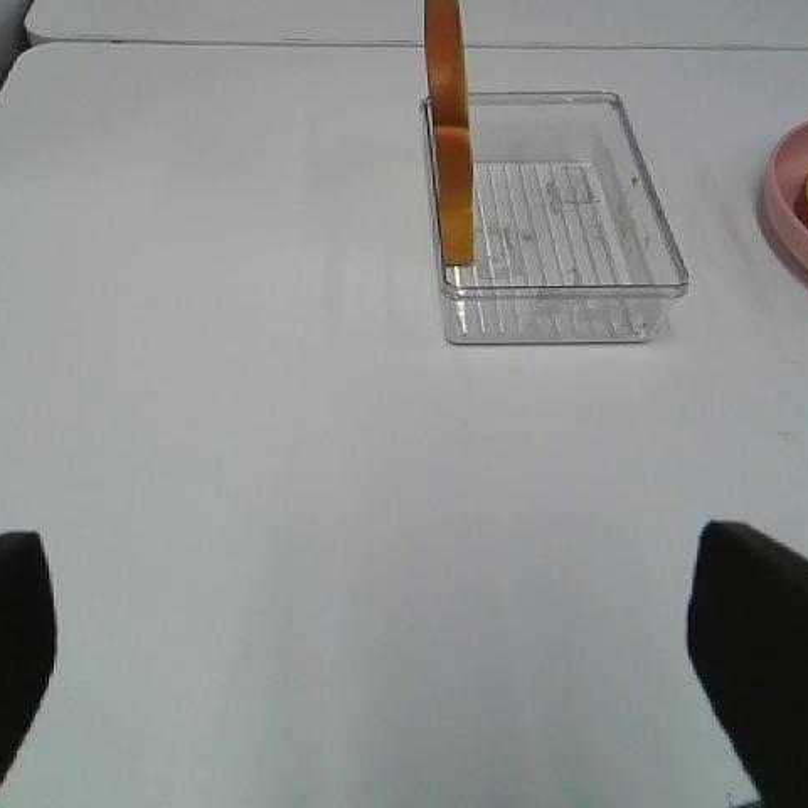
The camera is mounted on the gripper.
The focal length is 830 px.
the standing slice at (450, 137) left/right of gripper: right
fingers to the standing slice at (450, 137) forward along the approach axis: 361 millimeters
